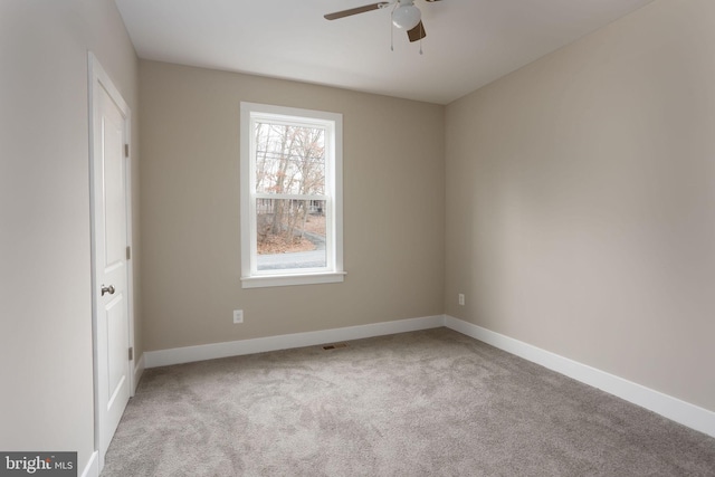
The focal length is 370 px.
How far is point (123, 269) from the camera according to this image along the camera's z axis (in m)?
2.54

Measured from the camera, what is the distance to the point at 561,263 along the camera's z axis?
3062 millimetres

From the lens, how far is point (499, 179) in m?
3.66

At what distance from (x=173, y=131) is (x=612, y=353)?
3.97 m

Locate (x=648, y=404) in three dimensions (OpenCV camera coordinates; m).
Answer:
(1.95, 1.11, 2.45)

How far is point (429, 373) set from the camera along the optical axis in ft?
10.0

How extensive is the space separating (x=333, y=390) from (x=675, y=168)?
8.97 ft

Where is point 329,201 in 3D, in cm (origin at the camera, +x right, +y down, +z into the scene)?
(-31, -39, 393)

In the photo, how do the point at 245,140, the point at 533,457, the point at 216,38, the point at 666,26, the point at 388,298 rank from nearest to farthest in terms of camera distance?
the point at 533,457, the point at 666,26, the point at 216,38, the point at 245,140, the point at 388,298

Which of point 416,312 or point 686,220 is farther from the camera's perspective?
point 416,312

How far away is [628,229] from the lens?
2566 mm

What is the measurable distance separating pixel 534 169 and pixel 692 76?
1200 mm

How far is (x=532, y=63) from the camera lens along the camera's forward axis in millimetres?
3273

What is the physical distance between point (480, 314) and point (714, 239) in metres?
2.09

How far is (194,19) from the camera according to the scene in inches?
101

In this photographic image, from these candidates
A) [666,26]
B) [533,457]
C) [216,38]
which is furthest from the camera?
[216,38]

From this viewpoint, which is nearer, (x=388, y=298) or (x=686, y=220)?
(x=686, y=220)

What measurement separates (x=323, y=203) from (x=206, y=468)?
103 inches

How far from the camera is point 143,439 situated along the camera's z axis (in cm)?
212

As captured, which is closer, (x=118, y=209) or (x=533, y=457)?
(x=533, y=457)

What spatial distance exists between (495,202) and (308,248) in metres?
1.98

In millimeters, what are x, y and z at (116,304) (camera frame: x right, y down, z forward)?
(-1528, 418, 2330)

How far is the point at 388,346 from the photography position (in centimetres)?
372
